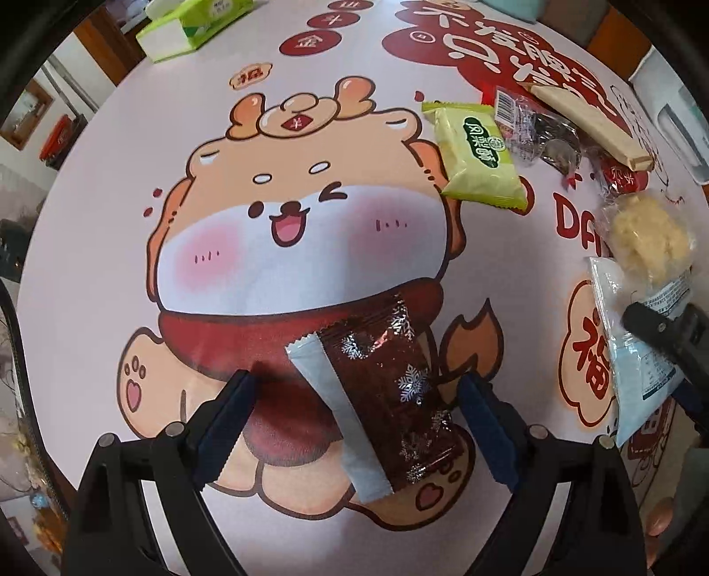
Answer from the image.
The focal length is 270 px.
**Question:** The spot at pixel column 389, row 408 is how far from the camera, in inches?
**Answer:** approx. 4.0 in

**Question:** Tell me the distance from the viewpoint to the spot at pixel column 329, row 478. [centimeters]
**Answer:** approx. 10.9 cm

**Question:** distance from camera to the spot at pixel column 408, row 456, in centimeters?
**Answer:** approx. 10.2 cm

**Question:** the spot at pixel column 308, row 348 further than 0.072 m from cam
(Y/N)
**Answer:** Y

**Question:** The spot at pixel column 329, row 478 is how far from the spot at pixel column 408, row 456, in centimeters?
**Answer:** approx. 3.9 cm

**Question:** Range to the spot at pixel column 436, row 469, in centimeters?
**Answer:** approx. 10.5 cm

